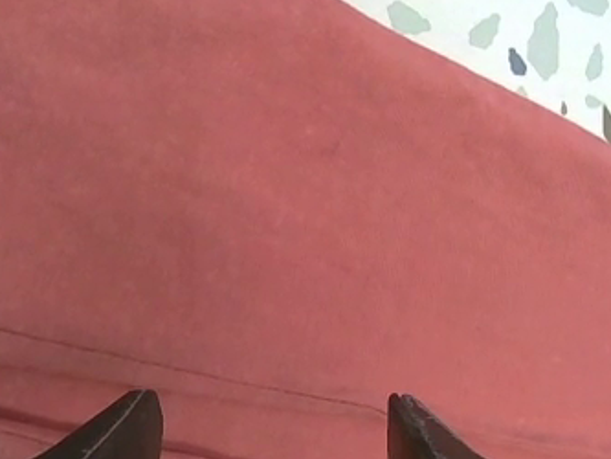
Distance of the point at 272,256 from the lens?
23.0 cm from the camera.

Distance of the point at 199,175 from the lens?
21.5 cm from the camera.

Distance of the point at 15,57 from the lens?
19.0 cm from the camera.

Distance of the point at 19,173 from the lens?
19.3 cm from the camera.

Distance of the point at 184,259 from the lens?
21.7 cm from the camera.

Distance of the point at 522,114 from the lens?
26.7 cm from the camera.

